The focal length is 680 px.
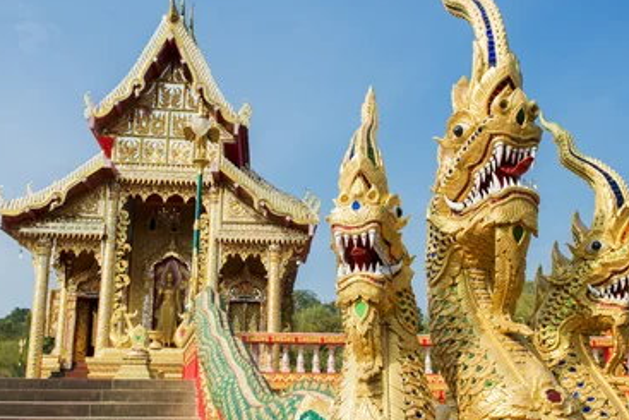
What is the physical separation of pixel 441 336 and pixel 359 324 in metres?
0.56

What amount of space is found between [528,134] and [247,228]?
50.6ft

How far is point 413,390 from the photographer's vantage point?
2306mm

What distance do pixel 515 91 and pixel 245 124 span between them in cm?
1654

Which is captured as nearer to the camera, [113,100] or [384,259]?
[384,259]

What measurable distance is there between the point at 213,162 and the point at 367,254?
15.6m

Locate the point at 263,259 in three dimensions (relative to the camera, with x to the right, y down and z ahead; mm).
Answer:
(-1344, 1313, 17847)

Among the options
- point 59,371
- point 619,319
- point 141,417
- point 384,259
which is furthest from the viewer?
point 59,371

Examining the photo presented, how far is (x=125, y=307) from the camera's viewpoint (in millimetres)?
18488

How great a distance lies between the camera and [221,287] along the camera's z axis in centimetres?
1925

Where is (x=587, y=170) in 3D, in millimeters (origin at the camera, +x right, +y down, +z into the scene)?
(1301, -188, 3214)

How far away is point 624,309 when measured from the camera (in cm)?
291

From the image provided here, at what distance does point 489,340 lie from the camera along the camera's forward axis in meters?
2.50

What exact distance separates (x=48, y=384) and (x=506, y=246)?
6.58 meters

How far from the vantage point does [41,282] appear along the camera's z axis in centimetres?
1737

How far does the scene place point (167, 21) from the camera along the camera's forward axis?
19556 millimetres

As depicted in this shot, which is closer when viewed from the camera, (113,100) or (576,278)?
(576,278)

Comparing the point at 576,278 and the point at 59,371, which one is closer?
the point at 576,278

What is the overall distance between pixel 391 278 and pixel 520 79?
93 centimetres

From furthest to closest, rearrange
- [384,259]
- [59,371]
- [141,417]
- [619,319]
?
[59,371], [141,417], [619,319], [384,259]

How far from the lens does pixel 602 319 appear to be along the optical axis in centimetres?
292

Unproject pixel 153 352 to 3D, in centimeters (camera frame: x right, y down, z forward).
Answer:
(-310, 275, 1308)

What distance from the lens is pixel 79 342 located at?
64.8 ft
